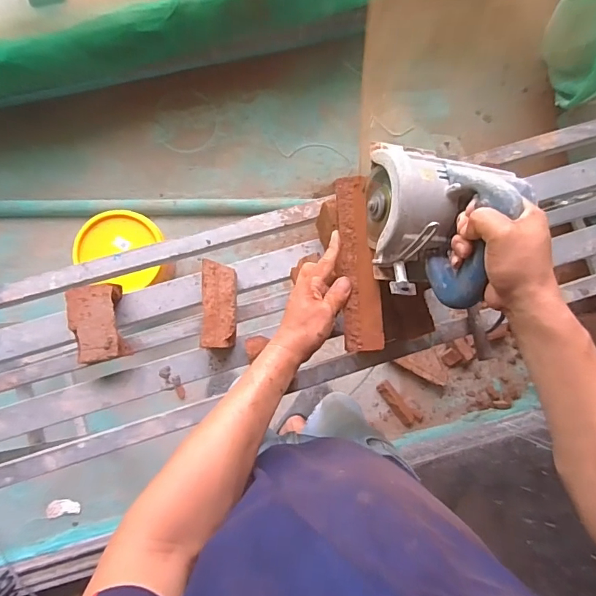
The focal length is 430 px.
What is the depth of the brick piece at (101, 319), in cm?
63.0
